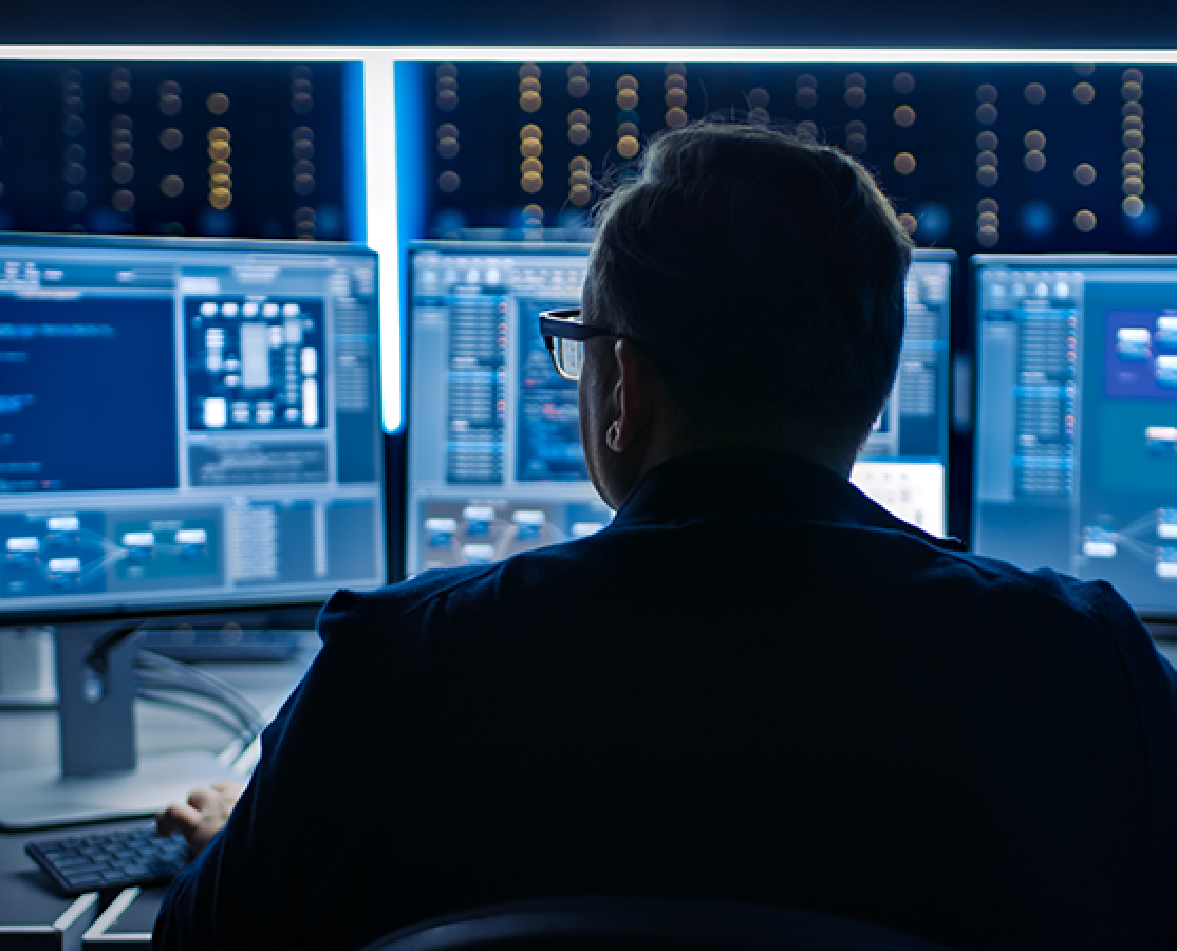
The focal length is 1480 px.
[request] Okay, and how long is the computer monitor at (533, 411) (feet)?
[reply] The estimated length of the computer monitor at (533, 411) is 1.9 ft.
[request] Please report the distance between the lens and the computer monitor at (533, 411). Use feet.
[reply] The range from the camera to the computer monitor at (533, 411) is 5.2 ft.
